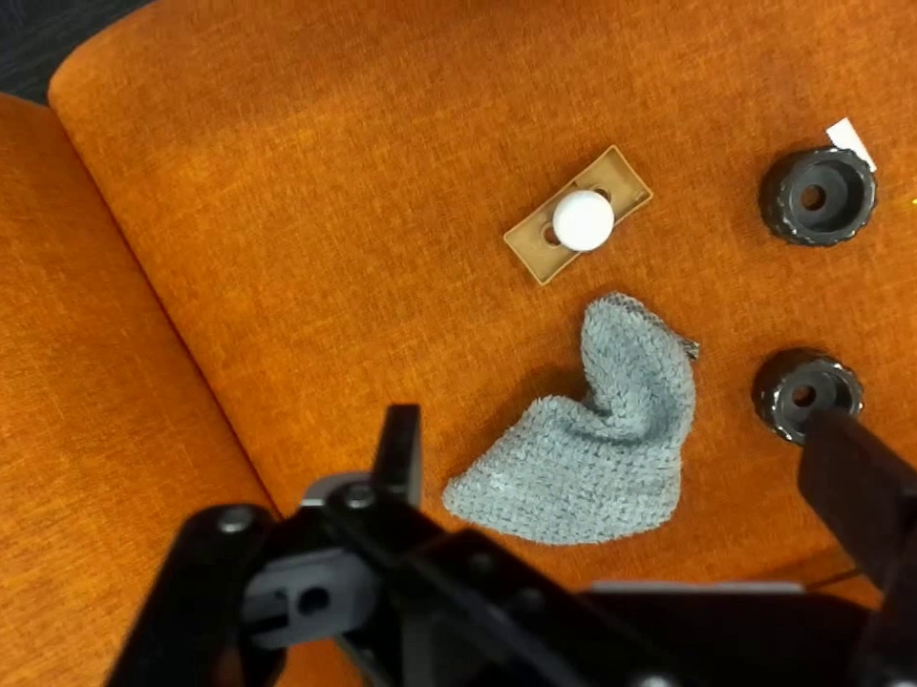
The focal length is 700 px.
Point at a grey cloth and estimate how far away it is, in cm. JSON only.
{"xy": [572, 483], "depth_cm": 42.4}
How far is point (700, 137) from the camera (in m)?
0.443
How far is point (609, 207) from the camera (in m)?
0.425
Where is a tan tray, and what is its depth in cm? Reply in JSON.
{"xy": [610, 177], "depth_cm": 44.9}
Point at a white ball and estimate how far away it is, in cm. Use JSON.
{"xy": [585, 216], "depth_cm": 41.9}
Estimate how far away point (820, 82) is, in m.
0.434
